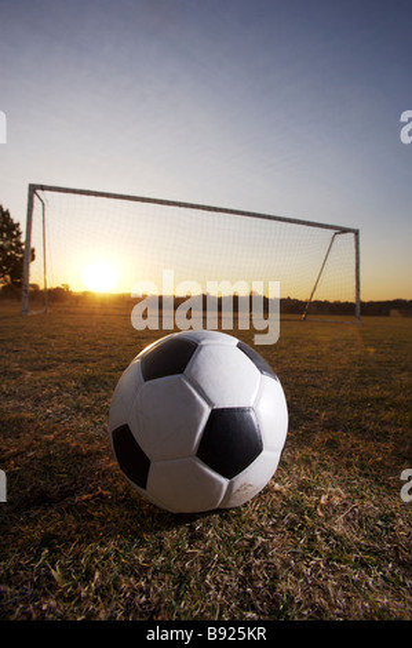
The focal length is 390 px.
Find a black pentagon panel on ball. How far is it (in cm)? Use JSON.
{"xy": [230, 440], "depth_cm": 43.9}
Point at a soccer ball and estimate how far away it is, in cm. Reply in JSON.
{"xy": [199, 422], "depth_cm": 43.5}
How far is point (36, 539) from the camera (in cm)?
43.6
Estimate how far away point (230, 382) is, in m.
0.47
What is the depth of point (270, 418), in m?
0.48
